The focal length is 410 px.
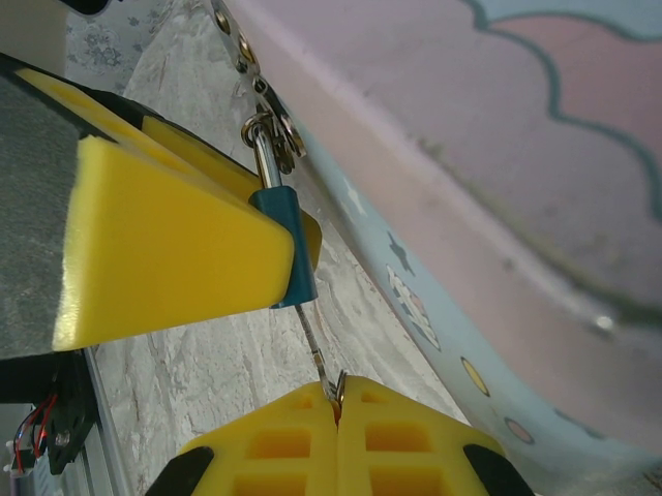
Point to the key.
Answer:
(314, 341)

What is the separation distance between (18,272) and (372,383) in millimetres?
69

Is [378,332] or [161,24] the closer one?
[378,332]

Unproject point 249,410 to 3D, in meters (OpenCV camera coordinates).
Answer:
(-0.044, 0.087, 0.215)

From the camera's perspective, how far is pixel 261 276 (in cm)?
7.7

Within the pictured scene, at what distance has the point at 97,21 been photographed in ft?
1.797

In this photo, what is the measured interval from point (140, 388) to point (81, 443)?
100mm

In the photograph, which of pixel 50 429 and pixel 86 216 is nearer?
pixel 86 216

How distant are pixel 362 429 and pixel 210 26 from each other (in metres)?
0.436

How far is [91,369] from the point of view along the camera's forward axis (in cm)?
36.2

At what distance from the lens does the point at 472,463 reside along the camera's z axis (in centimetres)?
5.8

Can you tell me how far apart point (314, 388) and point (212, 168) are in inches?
2.46

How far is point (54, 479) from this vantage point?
13.91 inches

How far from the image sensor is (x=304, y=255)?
0.084m

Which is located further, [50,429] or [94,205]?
[50,429]

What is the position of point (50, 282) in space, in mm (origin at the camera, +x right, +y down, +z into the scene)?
(-45, 5, 64)

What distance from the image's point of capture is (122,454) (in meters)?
0.289

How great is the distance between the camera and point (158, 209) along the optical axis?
0.066 m
